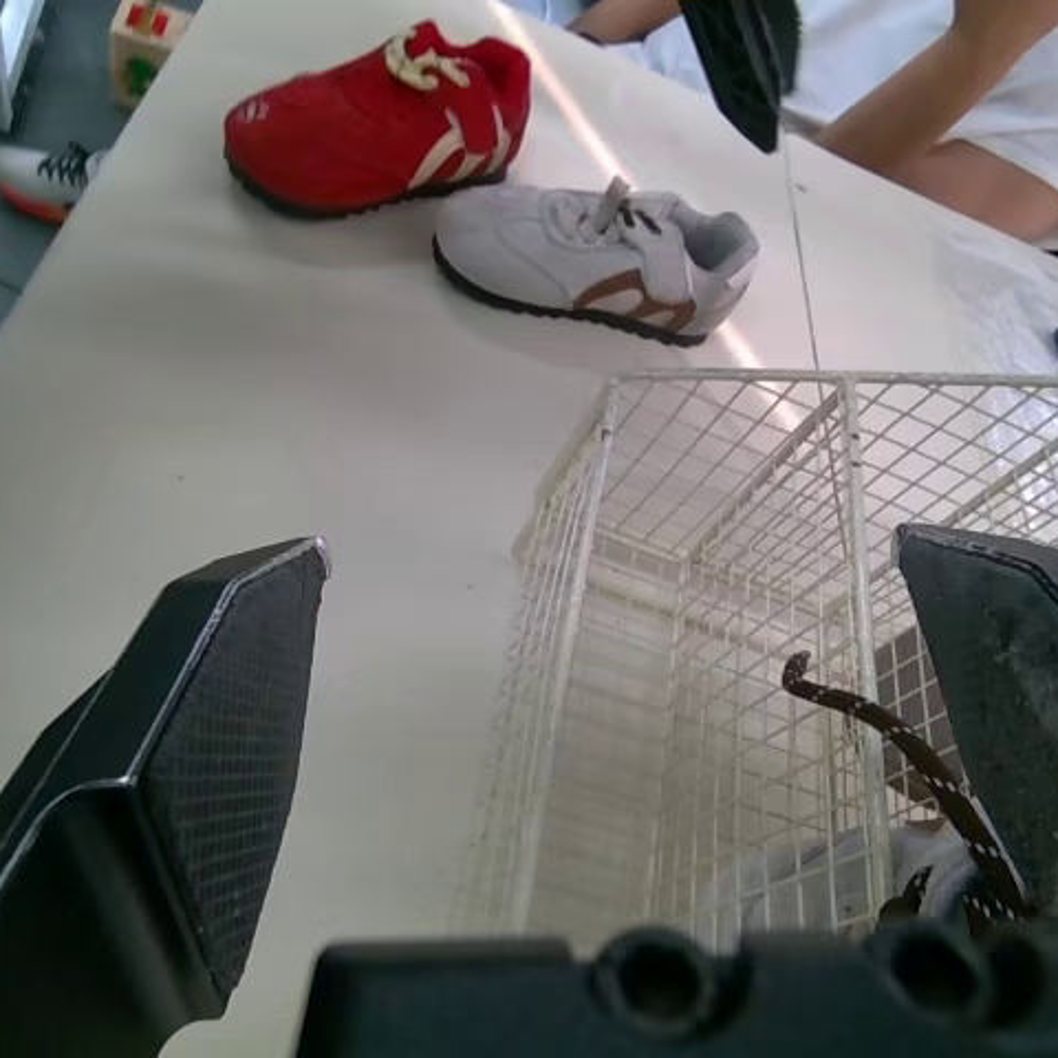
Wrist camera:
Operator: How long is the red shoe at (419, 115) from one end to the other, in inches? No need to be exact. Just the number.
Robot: 6
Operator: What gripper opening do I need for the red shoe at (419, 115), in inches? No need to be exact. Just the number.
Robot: 3
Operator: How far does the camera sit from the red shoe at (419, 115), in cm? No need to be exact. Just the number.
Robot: 41
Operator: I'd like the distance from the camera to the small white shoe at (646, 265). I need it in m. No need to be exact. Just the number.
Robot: 0.41
